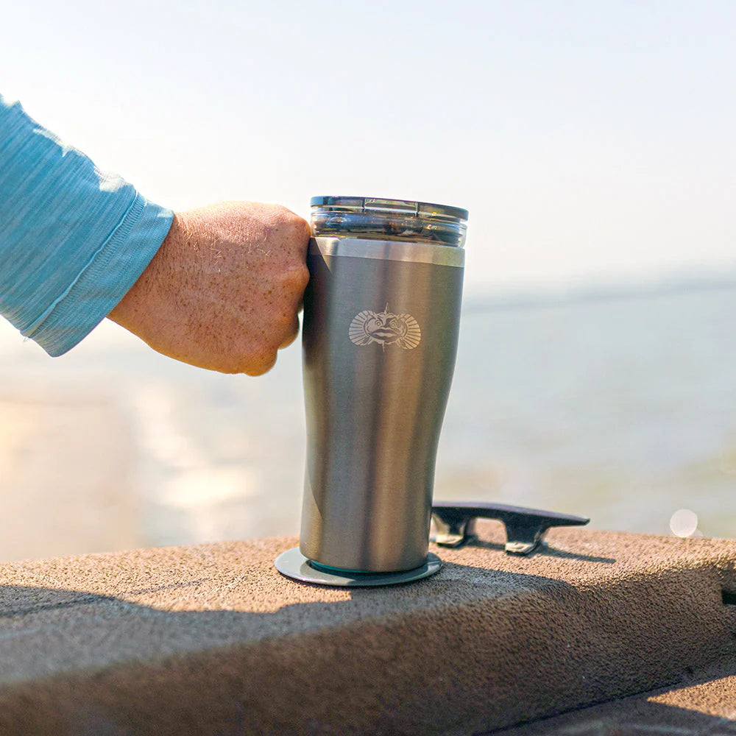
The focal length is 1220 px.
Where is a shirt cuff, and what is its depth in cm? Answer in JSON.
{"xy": [104, 279], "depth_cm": 64.1}
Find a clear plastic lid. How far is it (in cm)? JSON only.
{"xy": [388, 220], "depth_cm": 67.2}
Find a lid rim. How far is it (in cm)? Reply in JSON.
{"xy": [390, 205], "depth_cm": 67.0}
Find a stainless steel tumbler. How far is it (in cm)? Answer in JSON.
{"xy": [376, 376], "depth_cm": 67.8}
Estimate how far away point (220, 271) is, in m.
0.668
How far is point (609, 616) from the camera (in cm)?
68.7
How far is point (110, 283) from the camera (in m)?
0.643
